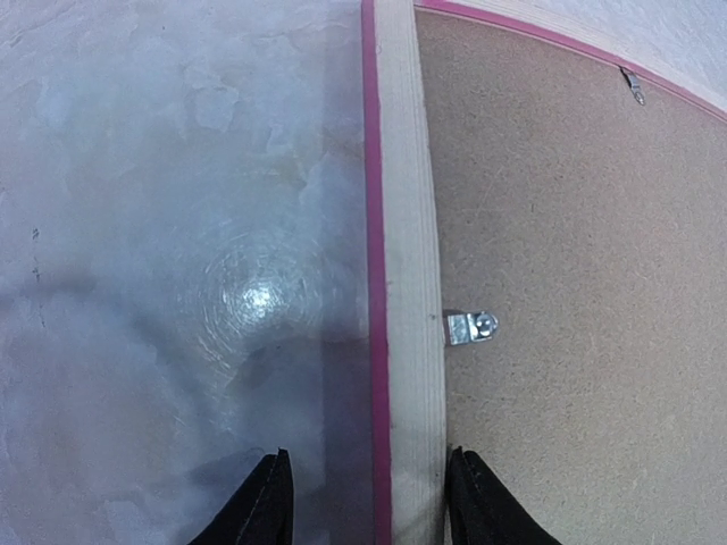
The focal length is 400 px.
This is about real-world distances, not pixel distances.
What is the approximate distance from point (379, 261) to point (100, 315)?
0.266 ft

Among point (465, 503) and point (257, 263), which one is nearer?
point (465, 503)

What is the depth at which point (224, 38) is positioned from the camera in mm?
118

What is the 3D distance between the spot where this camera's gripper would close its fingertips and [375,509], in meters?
0.02

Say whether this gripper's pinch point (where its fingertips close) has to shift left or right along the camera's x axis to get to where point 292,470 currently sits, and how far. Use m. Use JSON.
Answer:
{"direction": "left", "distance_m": 0.021}

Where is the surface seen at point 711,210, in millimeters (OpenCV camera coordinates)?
(180, -32, 151)

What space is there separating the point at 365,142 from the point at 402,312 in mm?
54

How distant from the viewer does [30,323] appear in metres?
0.09

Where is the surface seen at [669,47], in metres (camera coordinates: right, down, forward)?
(0.203, -0.151, 0.182)

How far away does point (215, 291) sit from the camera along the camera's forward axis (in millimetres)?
104

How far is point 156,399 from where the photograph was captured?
0.312 ft

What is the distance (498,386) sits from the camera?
11.5 centimetres

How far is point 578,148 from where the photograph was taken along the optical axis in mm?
139

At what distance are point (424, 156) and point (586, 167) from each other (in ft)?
0.23

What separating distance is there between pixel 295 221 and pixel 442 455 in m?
0.08

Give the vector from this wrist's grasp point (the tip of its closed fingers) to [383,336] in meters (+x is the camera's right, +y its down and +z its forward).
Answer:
(0.004, -0.034, 0.011)

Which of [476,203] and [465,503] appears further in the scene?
[476,203]

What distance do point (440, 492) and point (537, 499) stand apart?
0.140 feet

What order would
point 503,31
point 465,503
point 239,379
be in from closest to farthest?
point 465,503
point 239,379
point 503,31

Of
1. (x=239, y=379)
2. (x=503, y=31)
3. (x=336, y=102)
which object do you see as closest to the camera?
(x=239, y=379)

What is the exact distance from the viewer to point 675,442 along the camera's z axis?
125 millimetres

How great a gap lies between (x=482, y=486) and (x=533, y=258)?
0.08m

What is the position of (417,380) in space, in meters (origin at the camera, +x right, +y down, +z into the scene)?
(0.014, 0.029, 0.104)

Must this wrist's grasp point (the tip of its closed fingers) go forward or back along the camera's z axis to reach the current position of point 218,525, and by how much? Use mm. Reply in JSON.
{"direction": "back", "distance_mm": 33}

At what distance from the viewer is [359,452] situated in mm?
103

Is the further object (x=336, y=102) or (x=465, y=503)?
(x=336, y=102)

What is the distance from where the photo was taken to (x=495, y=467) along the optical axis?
110mm
